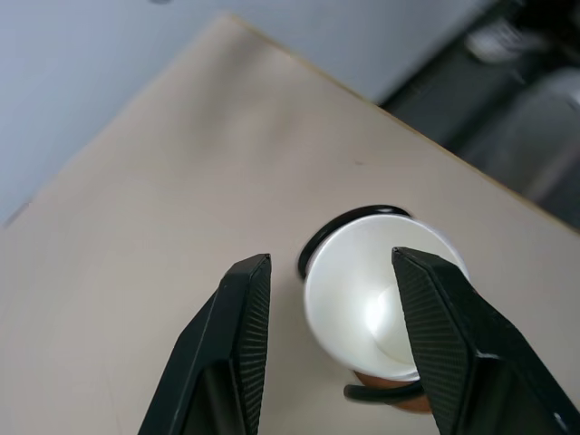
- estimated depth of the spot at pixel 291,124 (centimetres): 37.9
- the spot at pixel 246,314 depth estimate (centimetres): 7.2
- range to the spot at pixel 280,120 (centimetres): 38.7
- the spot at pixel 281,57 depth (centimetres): 42.0
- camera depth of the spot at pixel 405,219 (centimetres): 19.1
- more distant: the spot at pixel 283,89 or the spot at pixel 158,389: spot at pixel 283,89
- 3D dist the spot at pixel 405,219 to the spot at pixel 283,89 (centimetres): 26.6
